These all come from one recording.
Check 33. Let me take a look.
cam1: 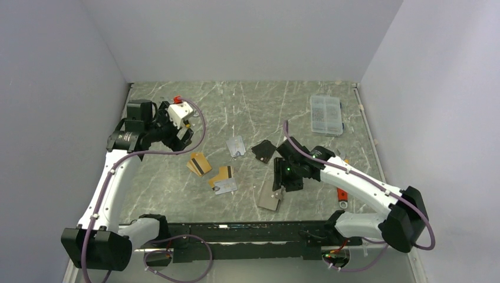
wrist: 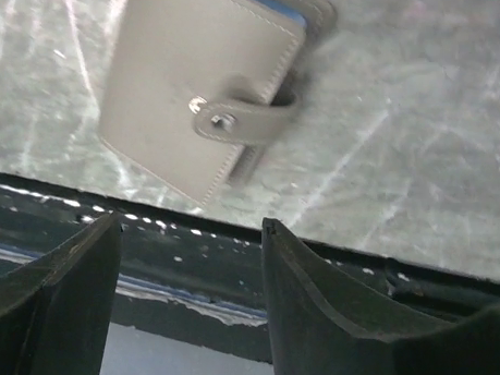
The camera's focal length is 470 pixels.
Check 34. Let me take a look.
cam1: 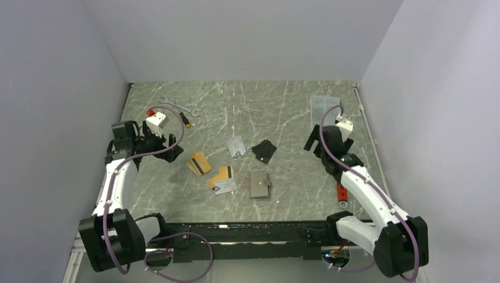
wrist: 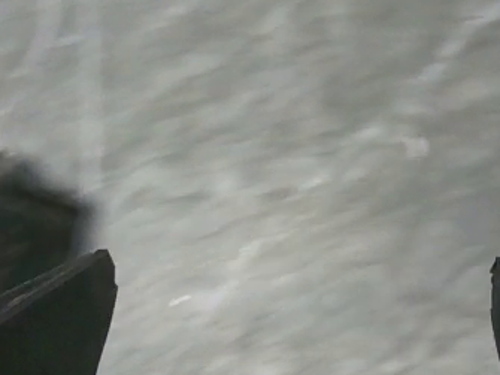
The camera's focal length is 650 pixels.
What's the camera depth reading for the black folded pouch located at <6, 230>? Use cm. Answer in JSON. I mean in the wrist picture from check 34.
{"estimate_cm": 33.1}
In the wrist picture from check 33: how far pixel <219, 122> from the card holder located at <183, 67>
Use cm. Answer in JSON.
{"estimate_cm": 2.8}
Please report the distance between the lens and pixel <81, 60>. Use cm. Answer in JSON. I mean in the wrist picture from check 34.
{"estimate_cm": 32.2}
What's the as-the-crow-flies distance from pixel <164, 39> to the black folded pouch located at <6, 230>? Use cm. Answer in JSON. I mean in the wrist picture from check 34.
{"estimate_cm": 12.2}
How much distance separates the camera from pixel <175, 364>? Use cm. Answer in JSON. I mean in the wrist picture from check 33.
{"estimate_cm": 37.9}
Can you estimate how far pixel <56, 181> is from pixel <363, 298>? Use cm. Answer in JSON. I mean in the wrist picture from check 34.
{"estimate_cm": 15.9}
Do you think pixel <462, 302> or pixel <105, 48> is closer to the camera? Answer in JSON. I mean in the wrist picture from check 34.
{"estimate": "pixel <462, 302>"}
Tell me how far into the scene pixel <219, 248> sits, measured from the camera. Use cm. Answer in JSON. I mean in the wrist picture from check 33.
{"estimate_cm": 28.8}
